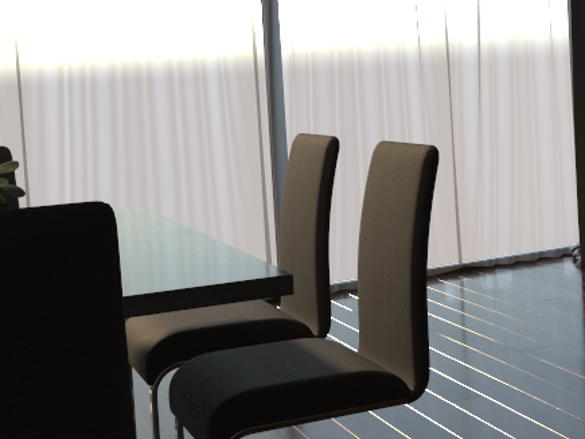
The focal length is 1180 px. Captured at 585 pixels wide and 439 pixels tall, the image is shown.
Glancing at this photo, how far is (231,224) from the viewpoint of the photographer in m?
6.02

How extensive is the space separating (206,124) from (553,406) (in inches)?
104

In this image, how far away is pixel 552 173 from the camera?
22.0ft

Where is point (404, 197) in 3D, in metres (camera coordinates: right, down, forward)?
(0.25, -0.05, 2.76)

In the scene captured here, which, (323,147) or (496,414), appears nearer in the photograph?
(323,147)

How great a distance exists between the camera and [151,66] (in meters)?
5.87

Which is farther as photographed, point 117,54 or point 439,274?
point 439,274

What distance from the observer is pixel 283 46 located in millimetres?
6040

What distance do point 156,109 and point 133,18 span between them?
45 cm

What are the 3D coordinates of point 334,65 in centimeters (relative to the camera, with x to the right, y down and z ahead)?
(21, -79, 613)

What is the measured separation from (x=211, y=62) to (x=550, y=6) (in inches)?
81.3

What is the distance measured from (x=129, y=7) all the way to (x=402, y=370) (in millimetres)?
3422

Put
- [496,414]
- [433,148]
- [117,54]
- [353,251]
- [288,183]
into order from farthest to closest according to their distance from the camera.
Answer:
[353,251] → [117,54] → [496,414] → [288,183] → [433,148]

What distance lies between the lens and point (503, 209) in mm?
6643

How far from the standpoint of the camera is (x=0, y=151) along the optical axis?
4042 mm

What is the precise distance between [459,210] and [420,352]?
3.89m

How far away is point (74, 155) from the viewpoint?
5762mm

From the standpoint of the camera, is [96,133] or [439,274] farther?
[439,274]

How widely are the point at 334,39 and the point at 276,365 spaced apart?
11.7 feet

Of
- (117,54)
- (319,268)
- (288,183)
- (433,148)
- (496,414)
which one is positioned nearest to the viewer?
(433,148)

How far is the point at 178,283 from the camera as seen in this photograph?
235cm

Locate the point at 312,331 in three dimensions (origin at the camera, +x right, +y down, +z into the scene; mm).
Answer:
(60, 313, 3415)

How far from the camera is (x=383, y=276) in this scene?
2.86 m
